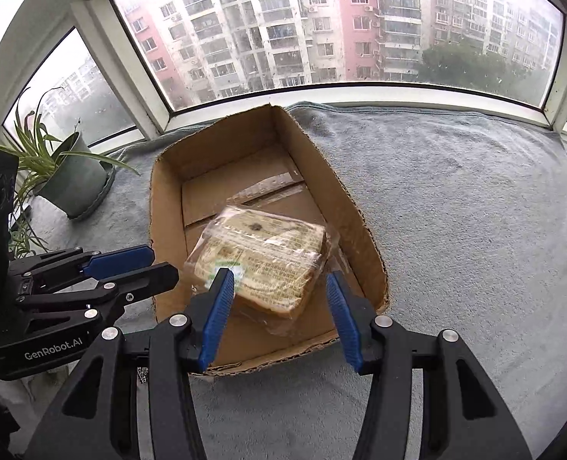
Query: How far apart, point to point, are the grey cloth at column 469, row 242 and the open cardboard box at column 165, row 188? Measure in mm.
Result: 347 millimetres
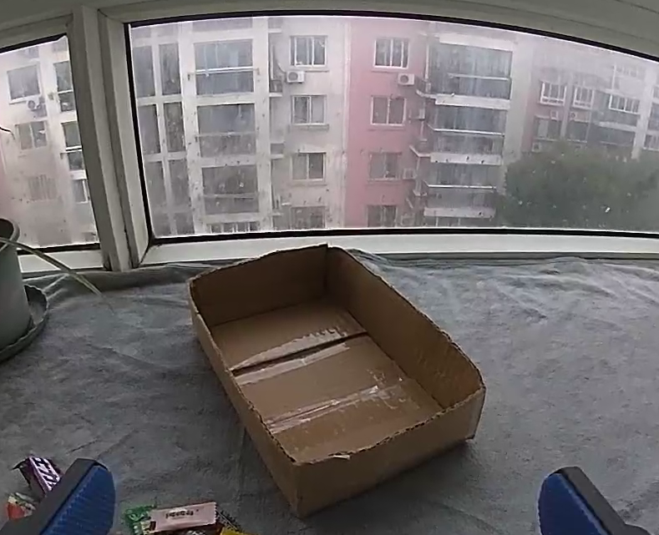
Query: How far apart, point to point, are the cardboard box at column 336, row 370 and the point at column 396, row 4? Measure in mm.
Result: 385 millimetres
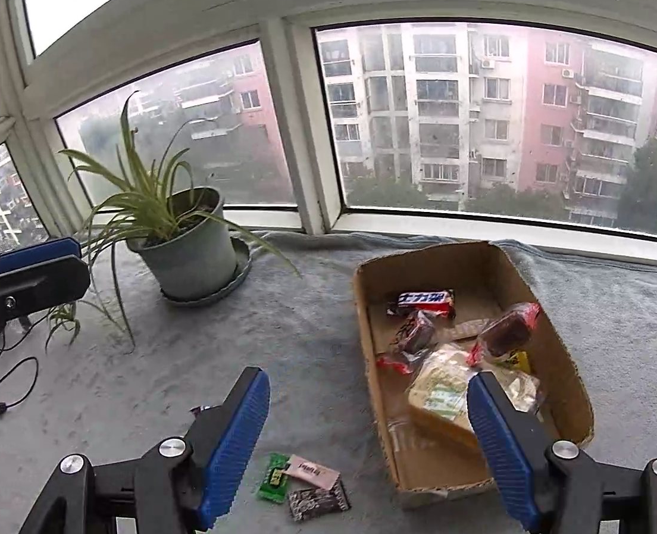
Query: How far apart, point to point, are the cardboard box at column 566, row 358 and the green sachet at column 274, row 477? Measure in mm.
Result: 277 millimetres
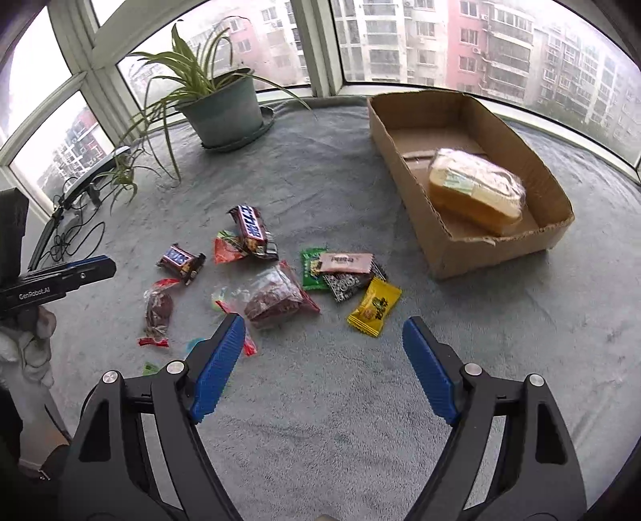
Query: How far apart, point to point, are the point at column 168, row 266 and the point at column 111, row 273? Measure in mm.
Result: 85 millimetres
